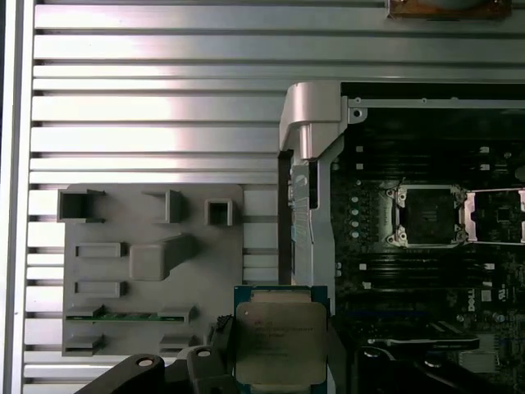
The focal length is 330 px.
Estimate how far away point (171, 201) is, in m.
0.363
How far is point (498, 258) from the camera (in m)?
0.386
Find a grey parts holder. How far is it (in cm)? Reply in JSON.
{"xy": [152, 272], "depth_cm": 25.7}
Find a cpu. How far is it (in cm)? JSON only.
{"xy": [280, 341], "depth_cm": 15.1}
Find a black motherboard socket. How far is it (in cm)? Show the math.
Position in the image: (426, 214)
Edges: (428, 188), (428, 243)
Size in pixels = 243 - 188 = 55 px
Physical size ~ 6.5 cm
Depth = focal length * physical size / size in pixels = 330 * 6.5 / 55 = 39.0 cm
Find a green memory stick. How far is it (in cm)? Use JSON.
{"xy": [132, 317], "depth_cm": 38.1}
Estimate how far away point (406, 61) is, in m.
0.415
